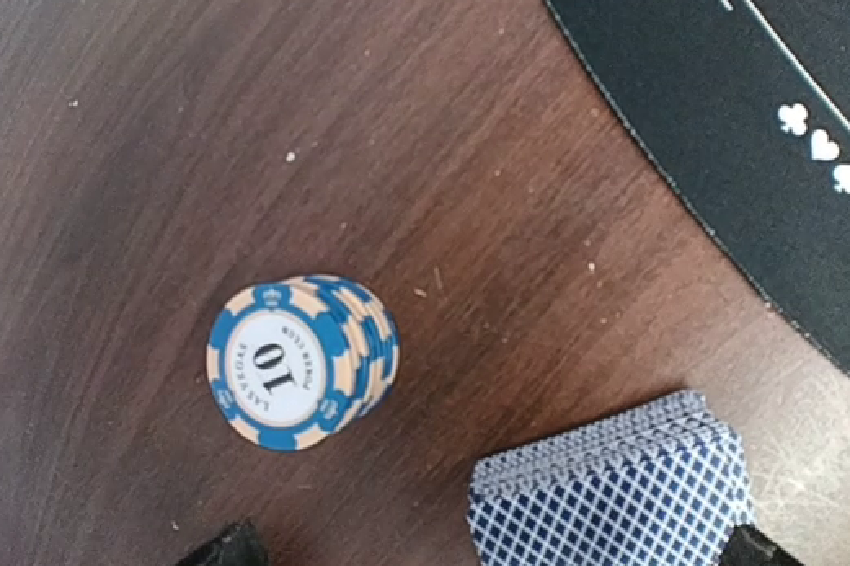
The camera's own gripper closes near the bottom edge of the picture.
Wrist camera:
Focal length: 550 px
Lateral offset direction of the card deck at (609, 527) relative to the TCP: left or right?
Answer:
right
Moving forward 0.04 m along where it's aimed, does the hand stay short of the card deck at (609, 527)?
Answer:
no
